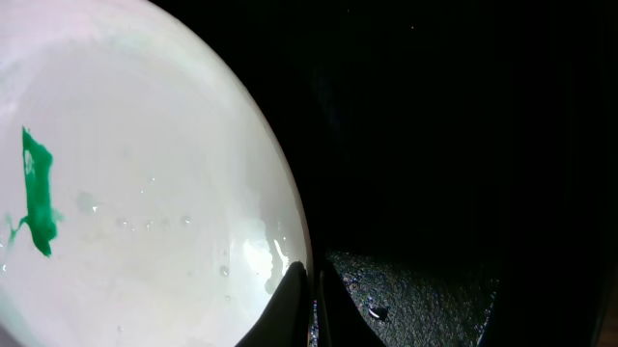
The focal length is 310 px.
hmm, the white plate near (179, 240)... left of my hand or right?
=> Left
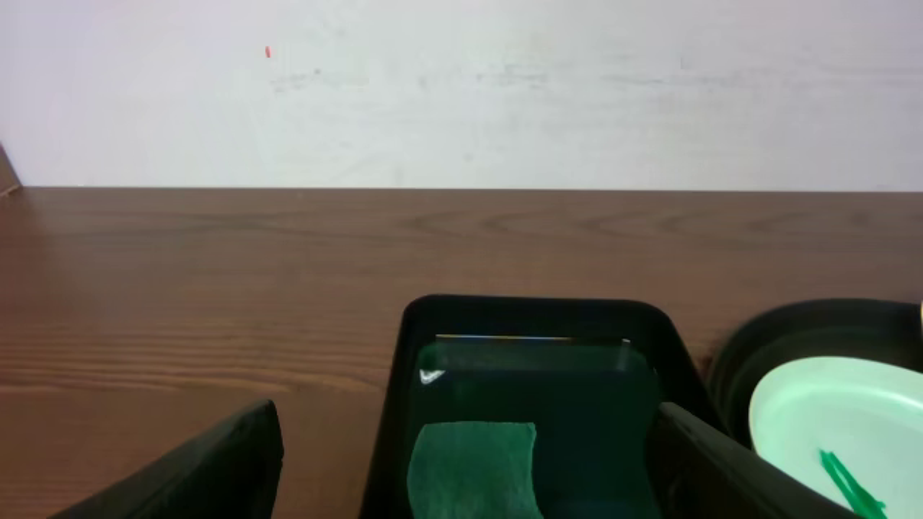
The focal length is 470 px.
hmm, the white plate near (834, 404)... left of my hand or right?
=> Right
